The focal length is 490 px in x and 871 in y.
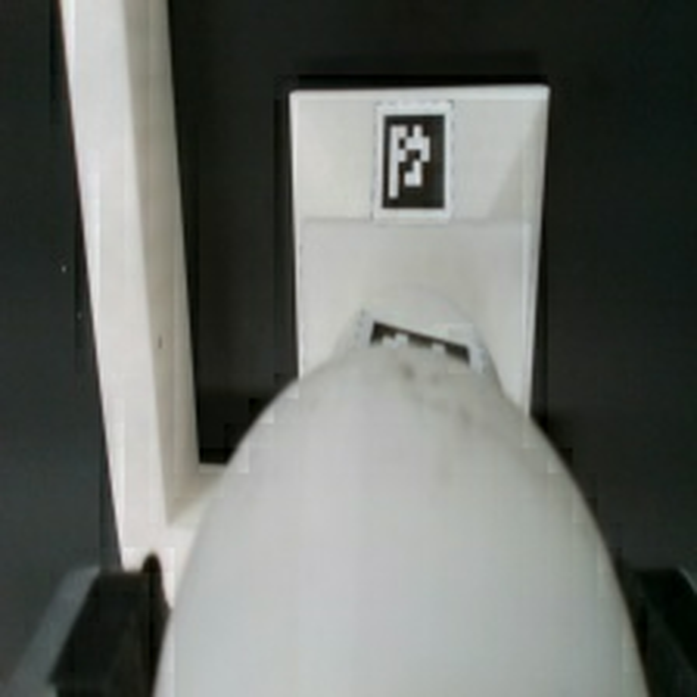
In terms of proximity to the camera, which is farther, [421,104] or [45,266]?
[45,266]

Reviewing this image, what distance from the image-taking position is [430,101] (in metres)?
0.17

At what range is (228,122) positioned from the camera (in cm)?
18.4

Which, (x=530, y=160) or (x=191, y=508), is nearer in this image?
(x=530, y=160)

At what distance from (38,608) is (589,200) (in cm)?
25.9

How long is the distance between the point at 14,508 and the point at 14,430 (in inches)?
0.89

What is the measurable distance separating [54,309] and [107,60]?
81 millimetres

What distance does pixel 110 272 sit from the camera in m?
0.17

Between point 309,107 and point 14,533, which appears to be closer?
point 309,107

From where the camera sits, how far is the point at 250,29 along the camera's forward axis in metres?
0.18

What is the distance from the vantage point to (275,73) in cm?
17.9

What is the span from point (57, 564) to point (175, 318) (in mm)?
101

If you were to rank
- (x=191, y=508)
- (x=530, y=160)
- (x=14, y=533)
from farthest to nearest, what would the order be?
(x=14, y=533), (x=191, y=508), (x=530, y=160)

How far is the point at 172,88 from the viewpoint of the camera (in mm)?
183

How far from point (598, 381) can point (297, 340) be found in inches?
4.57

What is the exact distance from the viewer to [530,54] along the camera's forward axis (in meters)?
0.17

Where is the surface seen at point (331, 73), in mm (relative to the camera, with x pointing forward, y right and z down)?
(176, -8, -55)

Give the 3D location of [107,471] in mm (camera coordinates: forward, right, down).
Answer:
(216, -108, 32)

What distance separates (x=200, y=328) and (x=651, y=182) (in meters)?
0.17

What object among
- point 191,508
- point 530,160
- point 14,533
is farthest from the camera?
point 14,533

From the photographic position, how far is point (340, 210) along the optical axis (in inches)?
6.92

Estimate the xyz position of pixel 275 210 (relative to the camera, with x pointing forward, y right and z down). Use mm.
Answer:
(188, -30, -29)

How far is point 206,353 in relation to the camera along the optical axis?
0.20 m
